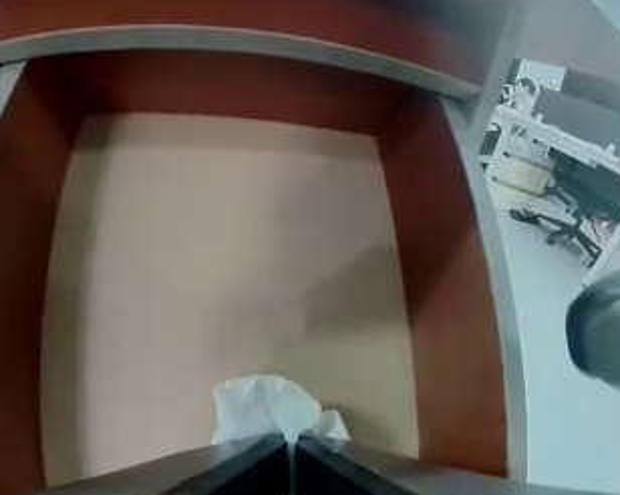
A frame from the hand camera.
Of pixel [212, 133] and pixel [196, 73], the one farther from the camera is pixel [212, 133].
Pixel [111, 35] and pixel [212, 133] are 7.5 cm apart.
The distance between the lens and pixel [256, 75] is 13.6 cm.
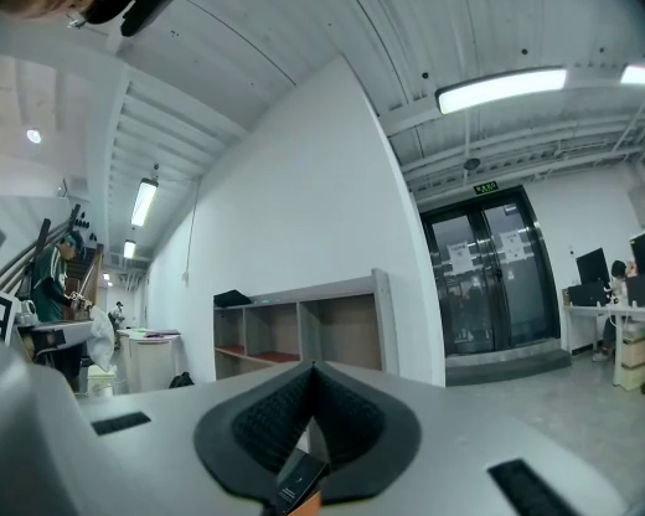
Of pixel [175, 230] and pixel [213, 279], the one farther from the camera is pixel [175, 230].
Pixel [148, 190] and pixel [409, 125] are 266.0 cm apart.
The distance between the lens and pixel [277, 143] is 107.1 cm.
